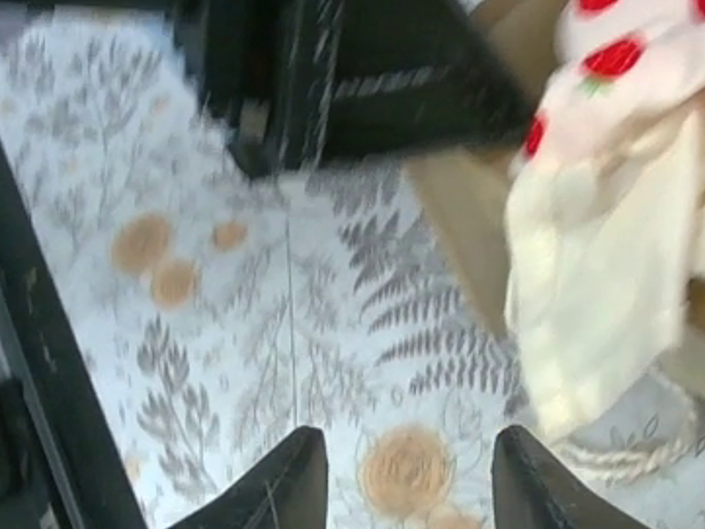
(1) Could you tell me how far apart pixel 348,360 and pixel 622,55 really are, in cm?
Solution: 21.2 cm
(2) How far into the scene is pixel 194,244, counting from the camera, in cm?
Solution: 46.8 cm
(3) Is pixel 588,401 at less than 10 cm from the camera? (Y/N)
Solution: N
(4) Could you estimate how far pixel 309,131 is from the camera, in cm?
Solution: 21.5 cm
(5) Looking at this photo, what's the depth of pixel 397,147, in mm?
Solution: 239 mm
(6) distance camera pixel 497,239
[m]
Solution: 0.318 m
